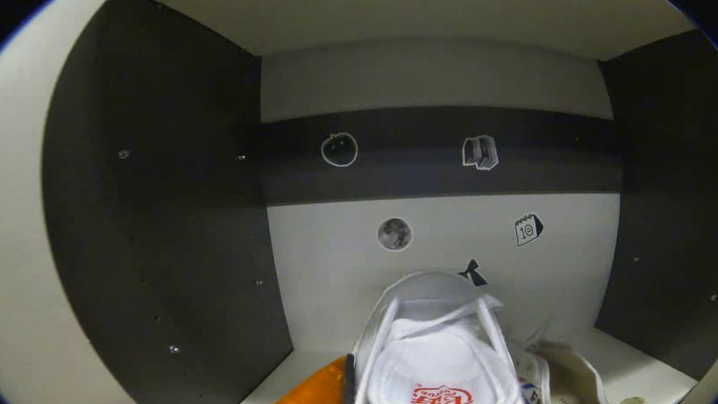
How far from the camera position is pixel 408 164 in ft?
0.99

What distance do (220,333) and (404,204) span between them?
24.1 centimetres

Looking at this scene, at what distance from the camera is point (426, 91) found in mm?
288

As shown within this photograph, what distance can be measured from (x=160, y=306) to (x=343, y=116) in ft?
0.89

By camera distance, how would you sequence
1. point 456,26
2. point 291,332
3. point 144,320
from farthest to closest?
point 291,332
point 456,26
point 144,320

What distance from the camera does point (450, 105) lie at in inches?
11.27

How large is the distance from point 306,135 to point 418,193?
5.71 inches

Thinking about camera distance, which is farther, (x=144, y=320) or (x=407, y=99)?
(x=407, y=99)

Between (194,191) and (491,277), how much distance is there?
33.1 cm

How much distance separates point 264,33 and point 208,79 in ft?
0.30

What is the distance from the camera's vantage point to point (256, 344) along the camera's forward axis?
0.27m

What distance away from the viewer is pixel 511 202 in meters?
0.29

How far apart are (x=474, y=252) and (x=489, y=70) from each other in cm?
24.5

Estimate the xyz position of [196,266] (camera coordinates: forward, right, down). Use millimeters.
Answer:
(203, -136, 57)

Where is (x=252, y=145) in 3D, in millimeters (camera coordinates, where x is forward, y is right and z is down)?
(322, -128, -81)

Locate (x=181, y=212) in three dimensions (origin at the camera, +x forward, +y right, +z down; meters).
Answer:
(0.194, -0.141, 0.005)

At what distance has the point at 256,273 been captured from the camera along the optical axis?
0.30 meters

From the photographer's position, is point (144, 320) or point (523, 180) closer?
point (144, 320)

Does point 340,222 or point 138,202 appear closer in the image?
point 138,202

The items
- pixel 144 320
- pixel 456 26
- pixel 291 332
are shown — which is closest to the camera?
pixel 144 320

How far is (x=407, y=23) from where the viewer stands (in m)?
0.26

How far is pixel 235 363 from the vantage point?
0.22 meters

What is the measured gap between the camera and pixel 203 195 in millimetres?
227
